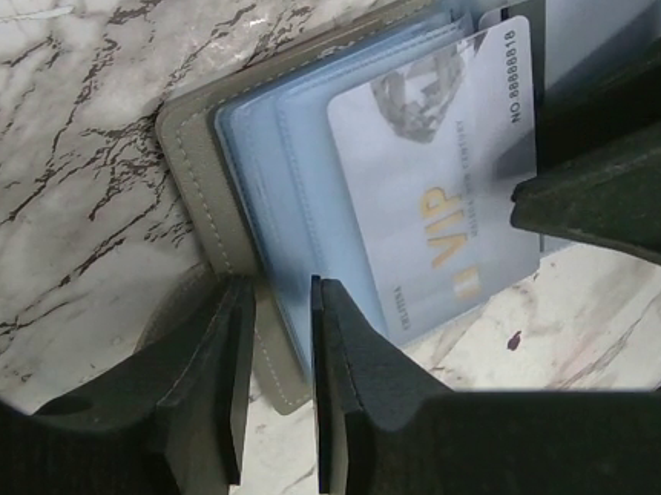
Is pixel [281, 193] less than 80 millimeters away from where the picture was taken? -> No
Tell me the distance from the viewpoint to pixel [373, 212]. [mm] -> 152 millimeters
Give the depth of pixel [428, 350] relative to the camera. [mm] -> 218 millimeters
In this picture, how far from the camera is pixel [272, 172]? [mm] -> 131 millimeters
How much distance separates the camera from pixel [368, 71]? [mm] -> 133 millimeters
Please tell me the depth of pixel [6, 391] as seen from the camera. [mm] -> 135 millimeters
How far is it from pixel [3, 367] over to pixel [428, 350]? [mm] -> 138 millimeters
